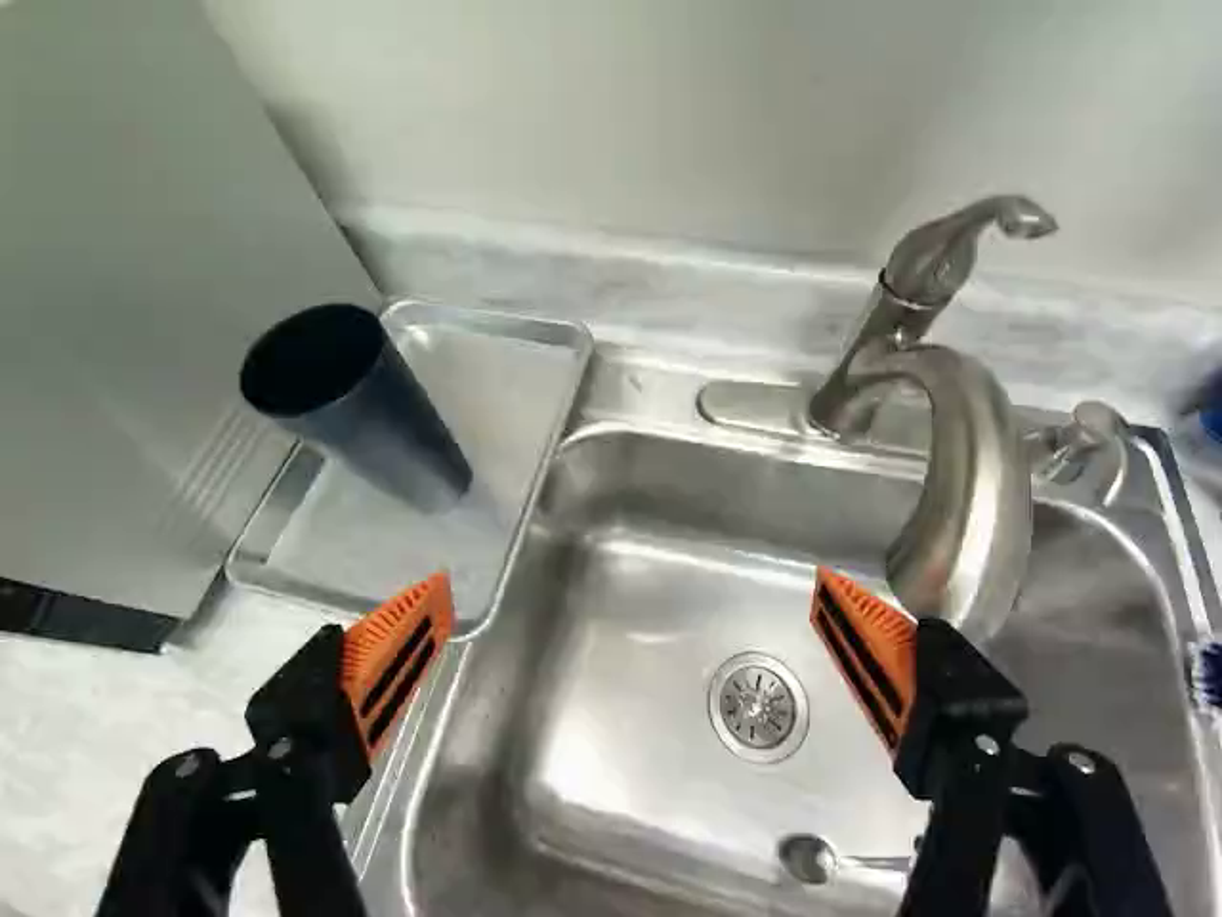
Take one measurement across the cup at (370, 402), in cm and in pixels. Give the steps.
Actual span ≈ 7.6 cm
Endpoints: (336, 457), (400, 357)
Apparent span = √((400 − 336)² + (457 − 357)²) = 119 px
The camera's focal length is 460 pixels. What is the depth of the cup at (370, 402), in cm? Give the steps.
Depth = focal length × actual span ÷ apparent span = 460 × 7.6 ÷ 119 = 29.4 cm
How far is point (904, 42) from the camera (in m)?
0.273
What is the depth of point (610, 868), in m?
0.447
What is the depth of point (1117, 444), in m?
0.338
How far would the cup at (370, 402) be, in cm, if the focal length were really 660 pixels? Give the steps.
Depth = focal length × actual span ÷ apparent span = 660 × 7.6 ÷ 119 = 42.2 cm
